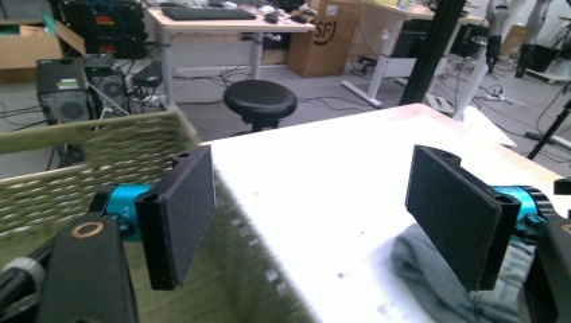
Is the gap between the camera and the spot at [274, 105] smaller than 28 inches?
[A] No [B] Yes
[A]
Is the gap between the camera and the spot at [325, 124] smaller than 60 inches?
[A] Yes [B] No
[A]
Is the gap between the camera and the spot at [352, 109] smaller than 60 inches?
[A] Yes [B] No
[B]
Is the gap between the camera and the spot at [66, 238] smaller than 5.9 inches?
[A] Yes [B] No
[A]
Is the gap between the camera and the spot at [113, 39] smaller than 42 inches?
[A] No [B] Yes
[A]
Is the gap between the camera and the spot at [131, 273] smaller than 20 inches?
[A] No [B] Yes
[B]
